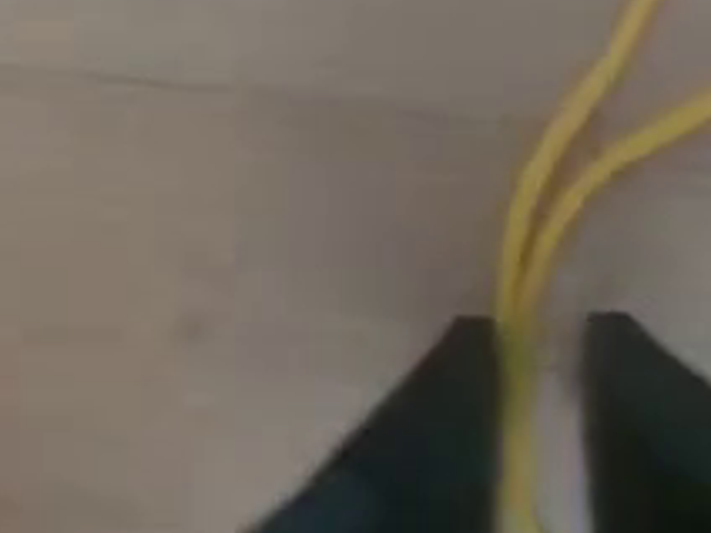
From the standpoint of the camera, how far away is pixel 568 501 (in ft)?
0.352

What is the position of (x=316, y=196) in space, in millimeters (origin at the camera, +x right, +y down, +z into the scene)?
(-3, -6, 97)

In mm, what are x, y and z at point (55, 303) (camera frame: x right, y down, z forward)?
(-27, 3, 103)

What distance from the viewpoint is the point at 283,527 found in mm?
64

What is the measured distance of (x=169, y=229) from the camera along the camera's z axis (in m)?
0.100

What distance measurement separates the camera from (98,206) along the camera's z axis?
0.325ft

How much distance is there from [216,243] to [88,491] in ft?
0.096

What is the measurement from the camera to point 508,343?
0.101 metres

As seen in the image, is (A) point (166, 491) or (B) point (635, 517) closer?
(B) point (635, 517)

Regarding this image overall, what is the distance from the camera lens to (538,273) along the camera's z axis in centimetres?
9.8

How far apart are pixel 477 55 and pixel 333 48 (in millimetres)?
12

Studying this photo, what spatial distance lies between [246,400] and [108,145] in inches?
1.07

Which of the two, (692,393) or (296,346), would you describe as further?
(296,346)

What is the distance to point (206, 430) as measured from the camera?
0.352 ft

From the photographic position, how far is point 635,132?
3.66 inches

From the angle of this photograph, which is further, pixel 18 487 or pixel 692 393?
pixel 18 487

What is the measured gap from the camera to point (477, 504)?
0.232 feet

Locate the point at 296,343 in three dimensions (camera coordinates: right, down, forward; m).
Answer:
(-0.005, 0.007, 0.103)

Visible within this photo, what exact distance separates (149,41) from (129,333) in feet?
0.091
